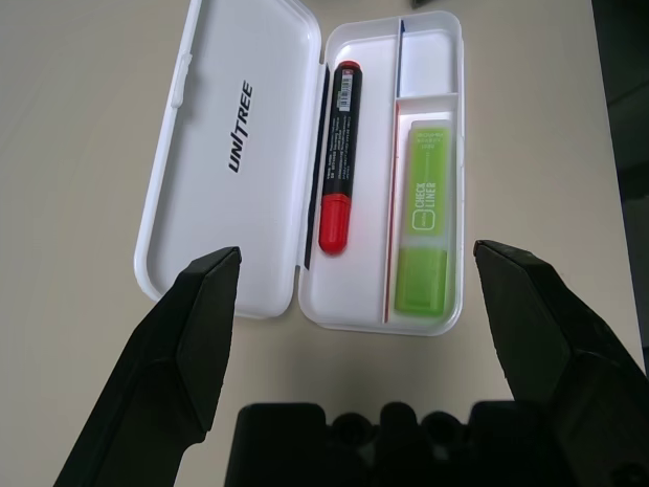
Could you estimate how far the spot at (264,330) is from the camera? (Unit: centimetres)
24.0 cm
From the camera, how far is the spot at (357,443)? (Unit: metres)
0.065 m
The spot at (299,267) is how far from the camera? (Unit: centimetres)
24.2 cm
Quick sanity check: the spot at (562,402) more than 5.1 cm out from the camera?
Yes
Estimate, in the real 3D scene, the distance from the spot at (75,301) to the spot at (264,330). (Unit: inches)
5.3 in
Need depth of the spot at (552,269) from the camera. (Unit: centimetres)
9.6 cm
